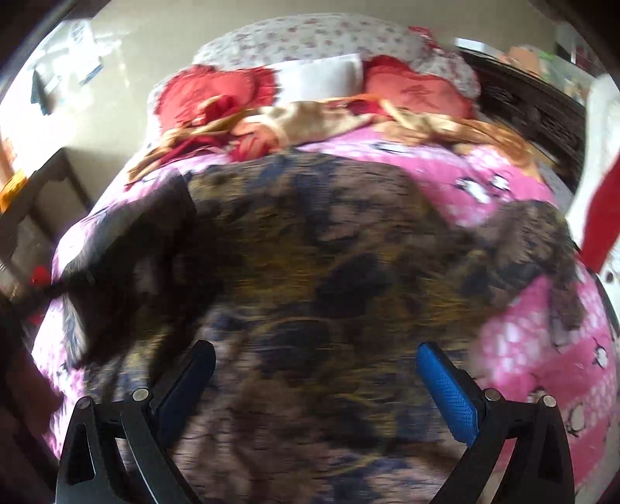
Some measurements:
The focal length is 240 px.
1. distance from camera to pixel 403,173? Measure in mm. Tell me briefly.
It's roughly 202 millimetres from the lens.
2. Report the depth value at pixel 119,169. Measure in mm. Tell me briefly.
Estimated at 1026 millimetres.
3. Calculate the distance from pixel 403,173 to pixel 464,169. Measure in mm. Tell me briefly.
I'd say 138 millimetres.
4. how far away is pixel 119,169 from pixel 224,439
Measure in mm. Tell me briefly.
I get 1650 millimetres.
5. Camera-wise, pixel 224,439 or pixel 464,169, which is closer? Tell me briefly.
I'd say pixel 224,439.
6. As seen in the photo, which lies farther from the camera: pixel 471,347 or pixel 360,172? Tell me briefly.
pixel 360,172
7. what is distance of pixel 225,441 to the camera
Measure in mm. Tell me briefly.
140 millimetres from the camera.
